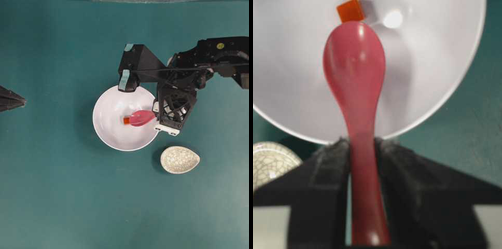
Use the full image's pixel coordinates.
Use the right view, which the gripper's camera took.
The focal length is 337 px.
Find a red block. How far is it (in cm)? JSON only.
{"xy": [350, 11], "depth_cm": 21.1}
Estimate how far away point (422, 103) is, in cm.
18.9
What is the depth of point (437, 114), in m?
0.25
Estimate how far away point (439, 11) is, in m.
0.20
